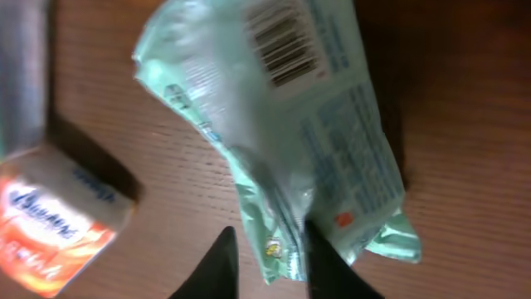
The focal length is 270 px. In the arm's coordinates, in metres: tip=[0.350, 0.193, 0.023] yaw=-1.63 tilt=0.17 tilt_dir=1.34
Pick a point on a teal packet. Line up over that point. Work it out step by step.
Teal packet: pixel (251, 65)
Where the gripper would land: (275, 195)
Error right in the picture ≈ -0.003 m
Error up in the picture ≈ 0.062 m
Picture right, in the arm's axes = (cos(yaw), sin(yaw)) = (cos(-1.63), sin(-1.63)) = (-0.059, -0.998)
Picture up, in the arm's axes = (-sin(yaw), cos(yaw)) = (0.998, -0.059)
Move = error right * picture right + error up * picture up = -0.003 * (-0.059, -0.998) + 0.062 * (0.998, -0.059) = (0.062, -0.001) m
Target = tip + move = (0.350, 0.193) + (0.062, -0.001) = (0.412, 0.192) m
Distance to move = sqrt(0.062^2 + (-0.001)^2) = 0.062 m
Lined up already (within 0.02 m)? 0.062 >= 0.02, so no
